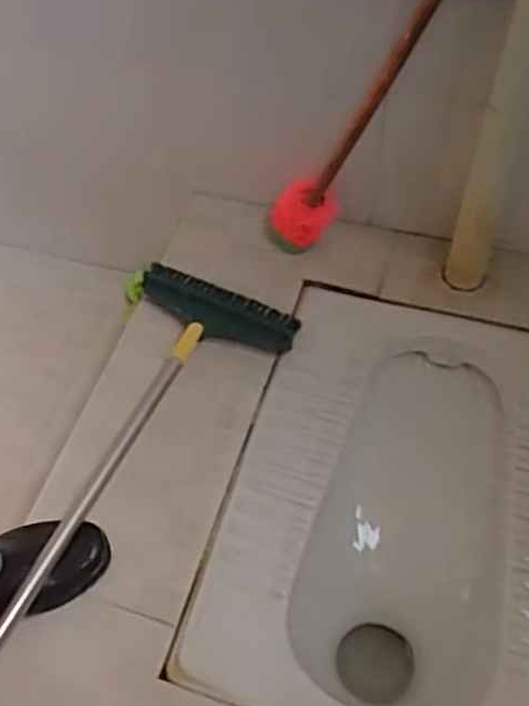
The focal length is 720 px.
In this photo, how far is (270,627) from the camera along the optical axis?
28.97 inches

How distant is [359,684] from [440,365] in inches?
15.93

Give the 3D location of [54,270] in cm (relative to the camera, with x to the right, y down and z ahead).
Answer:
(-39.3, -15.4, 131.4)

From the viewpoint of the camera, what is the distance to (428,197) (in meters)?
1.001

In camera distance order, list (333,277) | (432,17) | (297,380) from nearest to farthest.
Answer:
(432,17) < (297,380) < (333,277)

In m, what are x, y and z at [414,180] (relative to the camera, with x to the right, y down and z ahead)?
(0.202, -0.234, 0.988)

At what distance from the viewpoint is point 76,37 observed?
1.074 metres

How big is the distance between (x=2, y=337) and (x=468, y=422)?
0.776 metres

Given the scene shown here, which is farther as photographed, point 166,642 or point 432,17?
point 432,17

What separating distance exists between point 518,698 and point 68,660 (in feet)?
1.396

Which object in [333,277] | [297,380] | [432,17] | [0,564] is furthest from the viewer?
[333,277]

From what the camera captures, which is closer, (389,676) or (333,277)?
(389,676)

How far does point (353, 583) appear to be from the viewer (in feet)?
2.952

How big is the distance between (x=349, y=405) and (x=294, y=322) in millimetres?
124

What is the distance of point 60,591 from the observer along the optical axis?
2.429ft

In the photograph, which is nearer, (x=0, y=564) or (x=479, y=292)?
(x=0, y=564)

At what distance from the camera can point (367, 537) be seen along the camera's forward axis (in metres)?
0.916

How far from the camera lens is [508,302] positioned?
96.8 centimetres

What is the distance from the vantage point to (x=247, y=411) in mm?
866

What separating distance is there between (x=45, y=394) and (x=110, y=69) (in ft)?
1.747

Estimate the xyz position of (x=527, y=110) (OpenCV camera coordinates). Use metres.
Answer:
(0.292, -0.271, 0.824)

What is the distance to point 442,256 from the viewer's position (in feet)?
3.366

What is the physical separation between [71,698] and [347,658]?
0.345m
